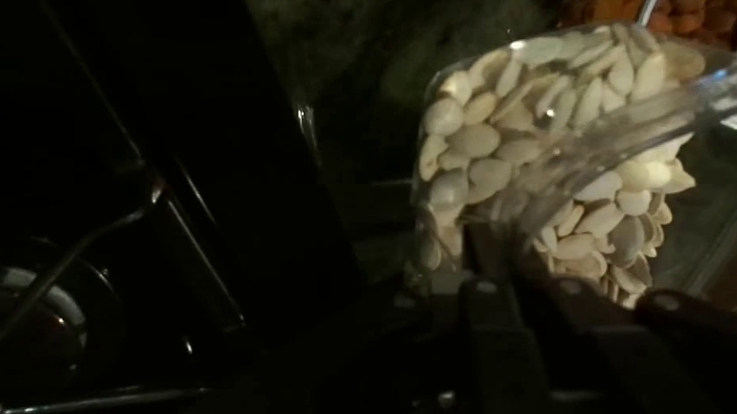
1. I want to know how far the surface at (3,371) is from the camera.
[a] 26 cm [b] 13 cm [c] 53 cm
a
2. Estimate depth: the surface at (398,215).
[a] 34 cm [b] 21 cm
a
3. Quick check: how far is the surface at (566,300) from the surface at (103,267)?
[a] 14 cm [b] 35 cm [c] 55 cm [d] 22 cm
d
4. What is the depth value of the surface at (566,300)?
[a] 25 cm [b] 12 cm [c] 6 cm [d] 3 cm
b
